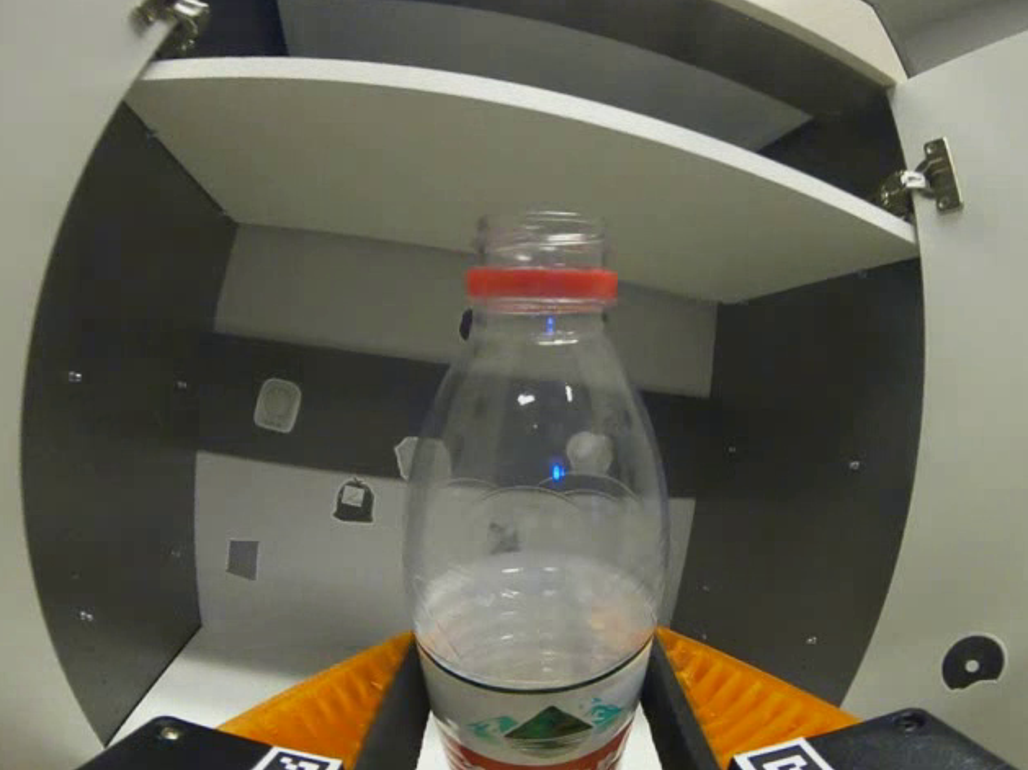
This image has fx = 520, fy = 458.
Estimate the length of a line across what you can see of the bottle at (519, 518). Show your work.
Real size ≈ 5.1 cm
Opposite edges: (406, 512), (668, 526)
Size in the image = sqrt((668 - 406)^2 + (526 - 512)^2) = 262 px
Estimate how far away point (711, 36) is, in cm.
27.5
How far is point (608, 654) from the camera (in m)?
0.089
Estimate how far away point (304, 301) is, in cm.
40.7
